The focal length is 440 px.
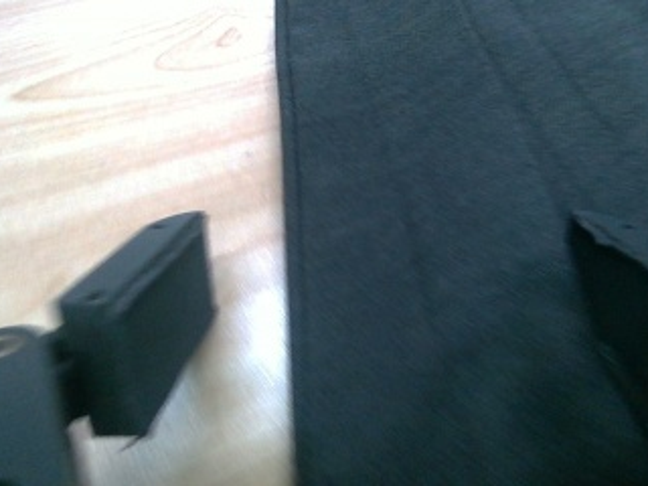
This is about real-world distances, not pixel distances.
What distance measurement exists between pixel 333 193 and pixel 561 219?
52 mm

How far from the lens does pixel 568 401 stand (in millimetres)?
76

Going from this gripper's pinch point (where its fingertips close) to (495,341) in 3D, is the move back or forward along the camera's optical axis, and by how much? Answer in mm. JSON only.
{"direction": "back", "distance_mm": 24}

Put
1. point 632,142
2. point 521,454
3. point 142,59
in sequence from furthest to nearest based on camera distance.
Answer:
point 142,59, point 632,142, point 521,454

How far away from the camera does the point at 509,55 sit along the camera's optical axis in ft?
0.417

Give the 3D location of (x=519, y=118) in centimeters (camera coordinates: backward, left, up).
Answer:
(-11.1, -5.1, 3.3)

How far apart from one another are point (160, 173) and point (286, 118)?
38 millimetres

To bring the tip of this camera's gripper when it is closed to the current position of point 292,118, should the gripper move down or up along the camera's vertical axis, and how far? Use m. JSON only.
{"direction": "up", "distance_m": 0.028}

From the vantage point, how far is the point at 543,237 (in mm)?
93

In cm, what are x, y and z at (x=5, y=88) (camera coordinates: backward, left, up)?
(-14.1, 9.7, 4.7)

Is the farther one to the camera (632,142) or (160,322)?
(632,142)

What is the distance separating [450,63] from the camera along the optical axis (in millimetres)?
126

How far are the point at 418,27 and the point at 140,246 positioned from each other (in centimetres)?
10.9

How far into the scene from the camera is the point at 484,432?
0.076 metres

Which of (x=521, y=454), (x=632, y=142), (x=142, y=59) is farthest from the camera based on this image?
(x=142, y=59)

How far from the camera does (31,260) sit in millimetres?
116

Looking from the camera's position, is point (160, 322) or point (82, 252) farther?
point (82, 252)

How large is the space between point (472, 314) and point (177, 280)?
5.6 cm

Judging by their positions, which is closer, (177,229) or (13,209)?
(177,229)

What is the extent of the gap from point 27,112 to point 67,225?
0.044 m

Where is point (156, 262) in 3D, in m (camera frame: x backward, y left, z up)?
(-0.075, 0.028, -0.003)

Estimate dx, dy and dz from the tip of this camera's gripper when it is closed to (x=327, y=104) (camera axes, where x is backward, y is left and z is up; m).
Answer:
(-0.013, 0.012, 0.033)

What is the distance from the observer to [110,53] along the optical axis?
0.145m

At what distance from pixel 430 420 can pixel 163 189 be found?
0.293ft

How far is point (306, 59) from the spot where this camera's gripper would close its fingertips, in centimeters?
5.9

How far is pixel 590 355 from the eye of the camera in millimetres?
80

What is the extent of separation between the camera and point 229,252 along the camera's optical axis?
10.0cm
